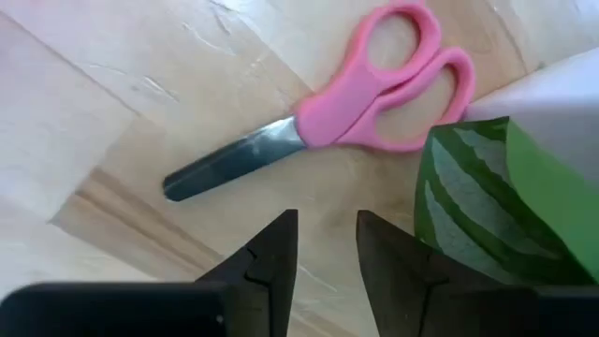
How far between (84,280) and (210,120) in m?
0.067

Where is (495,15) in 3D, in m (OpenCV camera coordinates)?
(0.083, -0.065, 0.127)

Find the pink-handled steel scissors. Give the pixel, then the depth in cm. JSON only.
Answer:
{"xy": [328, 104], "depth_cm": 10.7}

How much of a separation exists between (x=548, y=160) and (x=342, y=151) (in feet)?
0.209

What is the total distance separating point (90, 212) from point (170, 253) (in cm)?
2.8

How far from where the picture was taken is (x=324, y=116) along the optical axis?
0.354 ft

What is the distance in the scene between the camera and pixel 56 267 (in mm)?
97

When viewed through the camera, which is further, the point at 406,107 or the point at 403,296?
the point at 406,107

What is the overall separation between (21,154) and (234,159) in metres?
0.061

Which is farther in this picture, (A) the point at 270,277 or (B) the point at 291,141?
(B) the point at 291,141

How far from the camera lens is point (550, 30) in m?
0.138

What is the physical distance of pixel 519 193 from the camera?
0.068 meters

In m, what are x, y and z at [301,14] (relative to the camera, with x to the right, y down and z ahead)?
(0.001, -0.053, 0.103)

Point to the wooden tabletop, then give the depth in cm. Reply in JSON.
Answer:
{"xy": [113, 112], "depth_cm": 9.2}

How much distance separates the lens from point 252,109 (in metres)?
0.105

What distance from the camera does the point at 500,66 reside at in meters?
0.133

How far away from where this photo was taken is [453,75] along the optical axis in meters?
0.127

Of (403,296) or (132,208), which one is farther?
(132,208)

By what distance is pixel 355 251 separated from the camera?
5.14 inches
